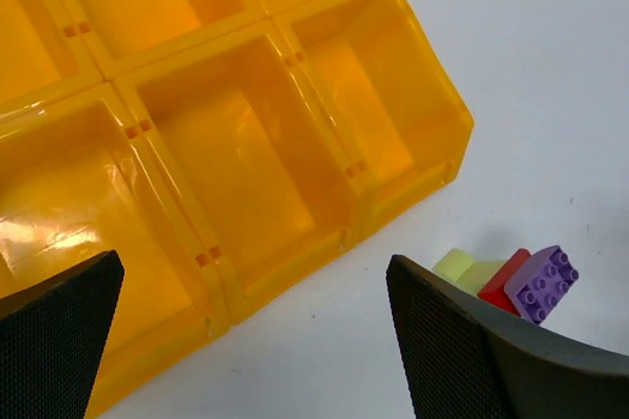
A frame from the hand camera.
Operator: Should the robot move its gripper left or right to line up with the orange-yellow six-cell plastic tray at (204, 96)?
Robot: left
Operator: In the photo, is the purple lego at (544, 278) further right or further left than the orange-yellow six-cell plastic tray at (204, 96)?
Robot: right
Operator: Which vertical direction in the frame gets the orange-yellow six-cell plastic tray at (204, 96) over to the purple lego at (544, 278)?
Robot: down
